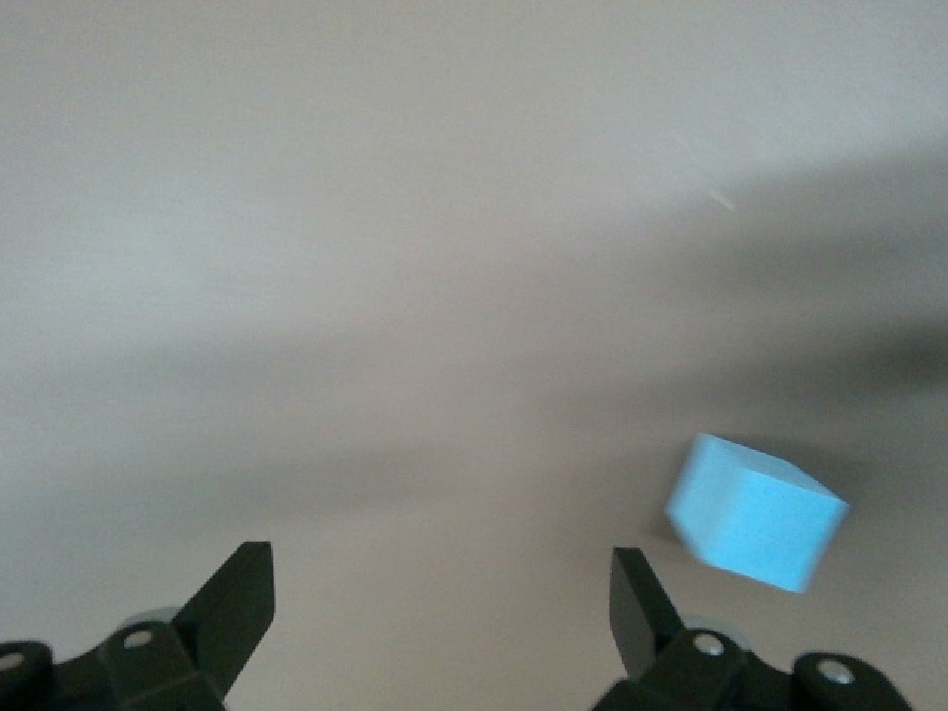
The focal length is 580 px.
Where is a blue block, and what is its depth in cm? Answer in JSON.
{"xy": [756, 513], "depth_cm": 29.7}
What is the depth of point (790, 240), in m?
0.335
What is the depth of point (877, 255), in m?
0.335
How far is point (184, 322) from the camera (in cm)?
36.1
